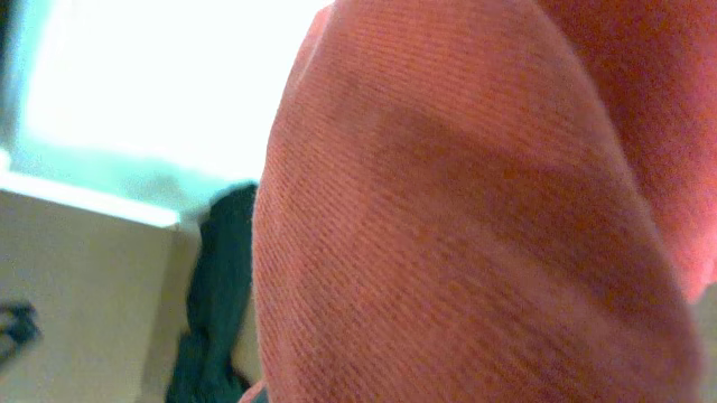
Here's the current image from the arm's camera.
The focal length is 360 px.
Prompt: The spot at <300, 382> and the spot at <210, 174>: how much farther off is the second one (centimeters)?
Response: Roughly 63.5 cm.

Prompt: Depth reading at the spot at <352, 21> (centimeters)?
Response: About 8.6 cm from the camera.

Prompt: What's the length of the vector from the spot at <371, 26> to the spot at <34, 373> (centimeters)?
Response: About 101.8 cm apart.

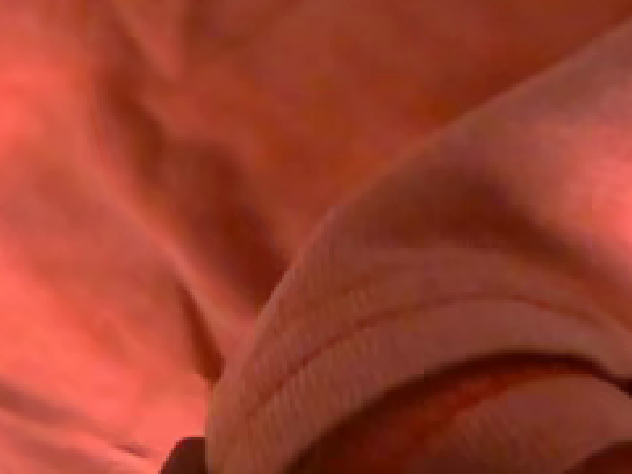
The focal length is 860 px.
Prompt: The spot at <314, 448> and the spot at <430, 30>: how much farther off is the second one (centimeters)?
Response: Roughly 7.7 cm.

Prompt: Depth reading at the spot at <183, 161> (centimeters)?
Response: About 17.0 cm from the camera.

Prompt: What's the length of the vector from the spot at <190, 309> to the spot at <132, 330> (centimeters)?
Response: About 1.4 cm apart.

